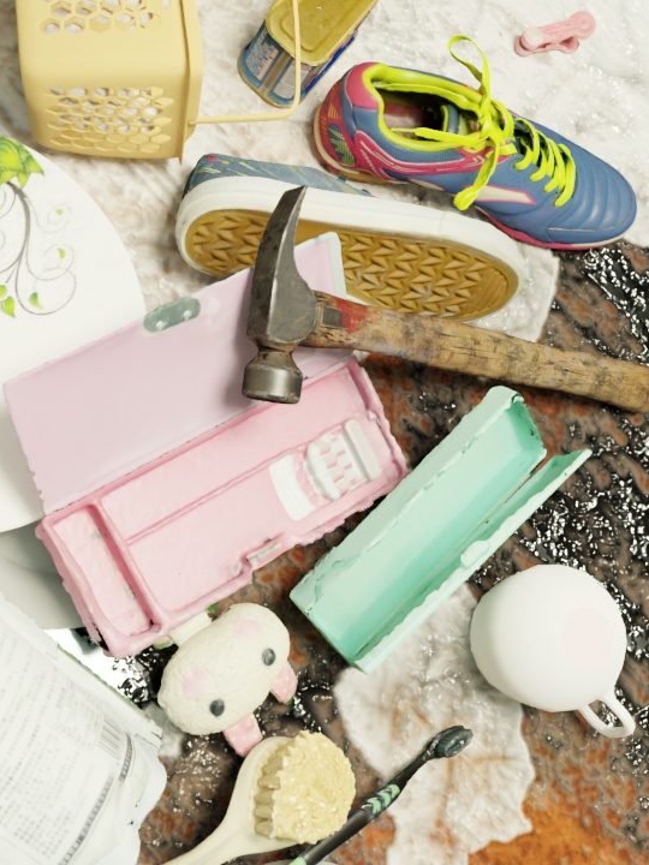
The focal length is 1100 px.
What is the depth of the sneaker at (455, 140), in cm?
73.4
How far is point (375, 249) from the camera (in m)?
0.666
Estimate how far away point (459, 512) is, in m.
0.618
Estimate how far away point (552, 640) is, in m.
0.652
